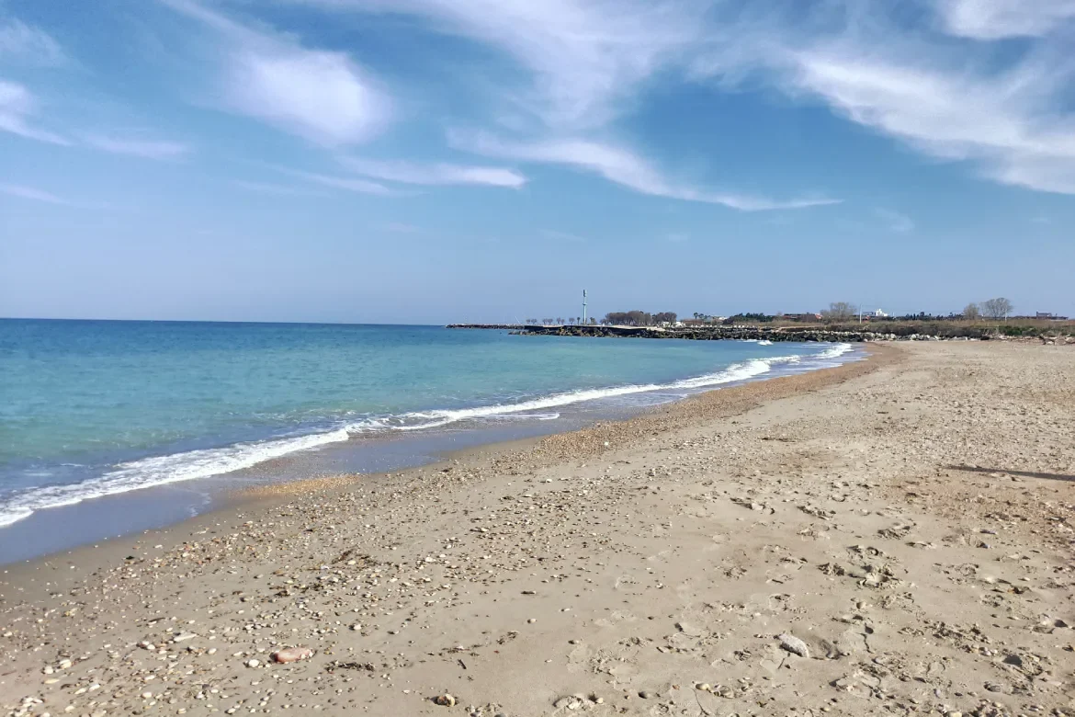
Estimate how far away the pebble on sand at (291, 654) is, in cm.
430.9
